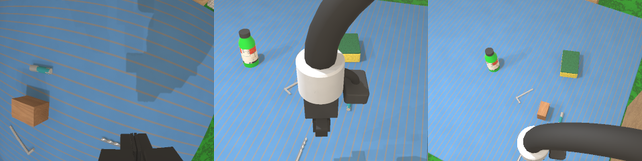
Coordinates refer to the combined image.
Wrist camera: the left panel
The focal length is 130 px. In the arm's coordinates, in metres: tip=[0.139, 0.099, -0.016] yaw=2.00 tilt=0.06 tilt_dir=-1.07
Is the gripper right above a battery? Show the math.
Battery: pixel (40, 69)
Where the gripper would land: (131, 118)
Error right in the image ≈ -0.141 m
Error up in the image ≈ 0.073 m
Image right, in the arm's axes = (cos(yaw), sin(yaw)) = (cos(2.00), sin(2.00)) = (-0.416, 0.909)
Image up, in the arm's axes = (-sin(yaw), cos(yaw)) = (-0.909, -0.416)
Move = error right × image right + error up × image up = -0.141 × (-0.416, 0.909) + 0.073 × (-0.909, -0.416) = (-0.008, -0.159) m
Target = tip + move = (0.139, 0.099) + (-0.008, -0.159) = (0.131, -0.060) m
Length of the move = √((-0.008)² + (-0.159)²) = 0.159 m
Lined up (within 0.02 m)? 0.159 ≥ 0.02, so no
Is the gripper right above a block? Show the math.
Block: pixel (30, 109)
Where the gripper would land: (131, 118)
Error right in the image ≈ -0.141 m
Error up in the image ≈ 0.016 m
Image right, in the arm's axes = (cos(yaw), sin(yaw)) = (cos(2.00), sin(2.00)) = (-0.416, 0.909)
Image up, in the arm's axes = (-sin(yaw), cos(yaw)) = (-0.909, -0.416)
Move = error right × image right + error up × image up = -0.141 × (-0.416, 0.909) + 0.016 × (-0.909, -0.416) = (0.044, -0.135) m
Target = tip + move = (0.139, 0.099) + (0.044, -0.135) = (0.183, -0.036) m
Length of the move = √(0.044² + (-0.135)²) = 0.142 m
Lined up (within 0.02 m)? 0.142 ≥ 0.02, so no
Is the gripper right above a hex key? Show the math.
Hex key: pixel (21, 143)
Where the gripper would land: (131, 118)
Error right in the image ≈ -0.221 m
Error up in the image ≈ -0.068 m
Image right, in the arm's axes = (cos(yaw), sin(yaw)) = (cos(2.00), sin(2.00)) = (-0.416, 0.909)
Image up, in the arm's axes = (-sin(yaw), cos(yaw)) = (-0.909, -0.416)
Move = error right × image right + error up × image up = -0.221 × (-0.416, 0.909) + (-0.068) × (-0.909, -0.416) = (0.154, -0.173) m
Target = tip + move = (0.139, 0.099) + (0.154, -0.173) = (0.293, -0.074) m
Length of the move = √(0.154² + (-0.173)²) = 0.232 m
Lined up (within 0.02 m)? 0.232 ≥ 0.02, so no
